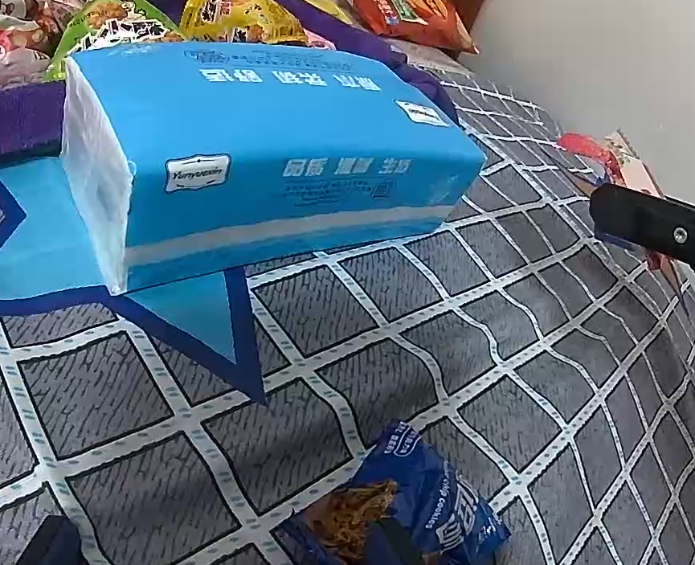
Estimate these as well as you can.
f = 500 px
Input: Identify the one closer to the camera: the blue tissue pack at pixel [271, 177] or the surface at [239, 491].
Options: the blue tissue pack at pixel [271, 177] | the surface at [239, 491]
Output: the surface at [239, 491]
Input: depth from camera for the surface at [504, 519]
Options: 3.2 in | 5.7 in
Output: 5.7 in
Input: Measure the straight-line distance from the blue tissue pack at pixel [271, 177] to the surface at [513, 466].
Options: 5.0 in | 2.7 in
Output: 5.0 in
